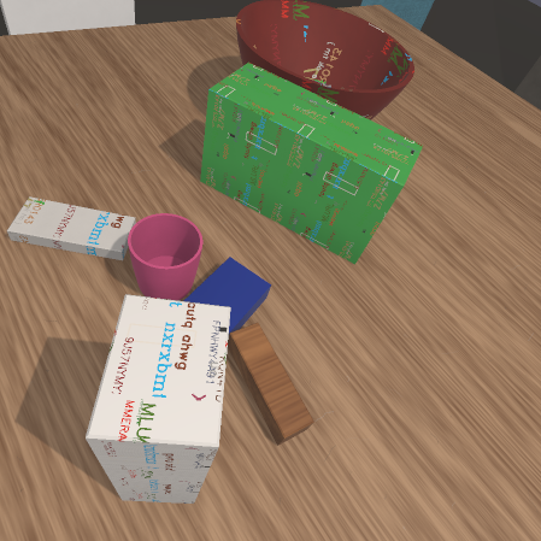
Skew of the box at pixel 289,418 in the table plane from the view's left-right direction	61°
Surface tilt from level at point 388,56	73°
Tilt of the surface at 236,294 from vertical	90°
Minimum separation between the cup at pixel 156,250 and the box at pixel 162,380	7.1 cm
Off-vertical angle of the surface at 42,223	90°
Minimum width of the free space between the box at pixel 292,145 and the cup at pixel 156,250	8.2 cm
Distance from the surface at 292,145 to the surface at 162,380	21.7 cm
